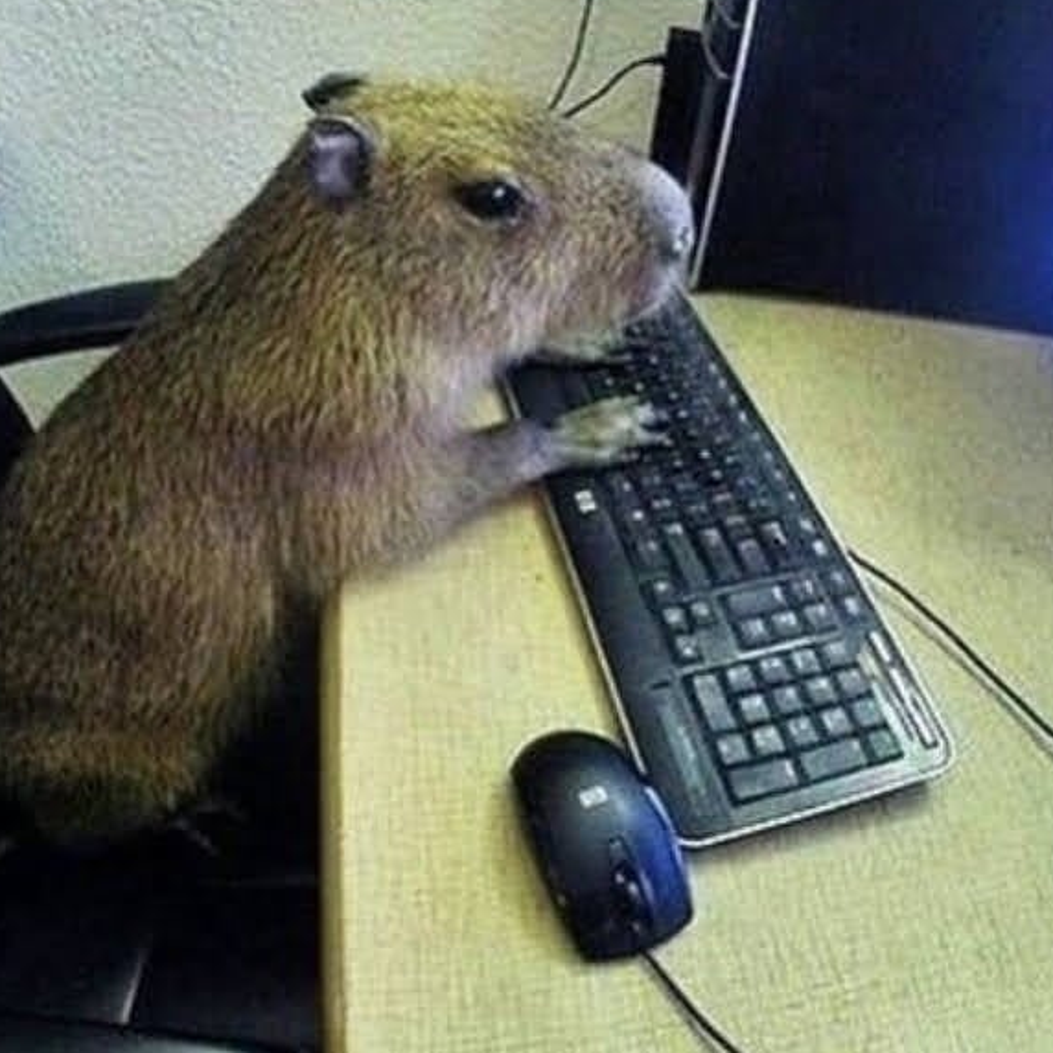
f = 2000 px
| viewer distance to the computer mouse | 0.958 meters |
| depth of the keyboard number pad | 1.030 meters |
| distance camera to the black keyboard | 1.088 meters |
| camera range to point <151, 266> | 1.609 meters |
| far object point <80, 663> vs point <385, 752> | Point <80, 663> |
